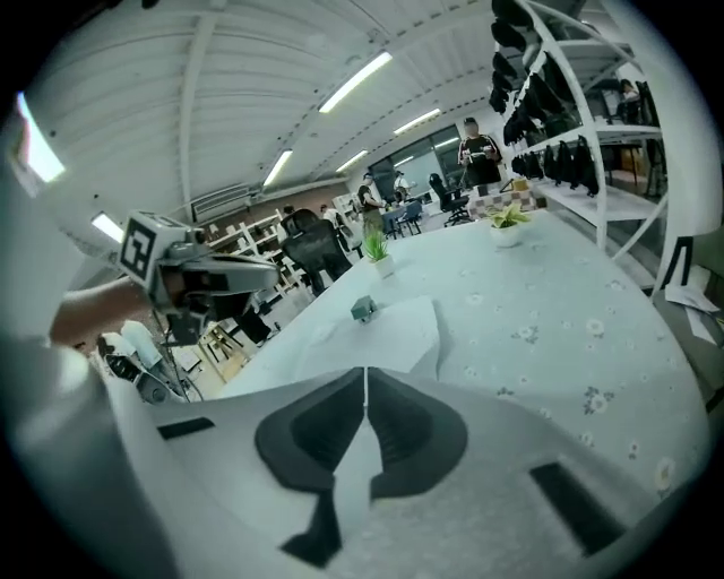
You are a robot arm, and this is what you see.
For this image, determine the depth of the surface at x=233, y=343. Somewhere near 1377 millimeters.
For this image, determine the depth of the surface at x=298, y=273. Somewhere near 2684 millimeters.
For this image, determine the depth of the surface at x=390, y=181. Somewhere near 5213 millimeters.
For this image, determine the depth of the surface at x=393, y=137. Somewhere near 4434 millimeters.
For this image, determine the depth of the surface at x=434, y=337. Somewhere near 192 millimeters.
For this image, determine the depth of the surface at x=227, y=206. Somewhere near 3257 millimeters.
